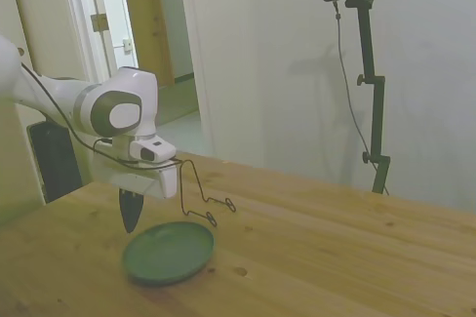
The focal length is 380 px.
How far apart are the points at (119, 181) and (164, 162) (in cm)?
12.1
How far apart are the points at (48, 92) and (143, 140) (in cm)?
19.7
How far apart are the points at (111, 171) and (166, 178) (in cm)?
13.9
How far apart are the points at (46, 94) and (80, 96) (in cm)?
6.9
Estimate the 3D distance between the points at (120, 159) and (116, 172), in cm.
3.9
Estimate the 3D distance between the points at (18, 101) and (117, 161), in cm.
23.0
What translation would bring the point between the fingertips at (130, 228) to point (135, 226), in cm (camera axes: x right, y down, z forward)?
1.1, -0.5, -0.1
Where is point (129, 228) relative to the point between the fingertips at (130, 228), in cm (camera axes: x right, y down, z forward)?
0.1, -0.4, -1.3
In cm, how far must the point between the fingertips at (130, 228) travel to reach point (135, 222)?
2.0
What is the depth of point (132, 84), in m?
0.720
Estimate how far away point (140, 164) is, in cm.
75.5
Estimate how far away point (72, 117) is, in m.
0.682
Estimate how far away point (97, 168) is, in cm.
82.2
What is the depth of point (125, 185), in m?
0.792
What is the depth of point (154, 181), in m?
0.759
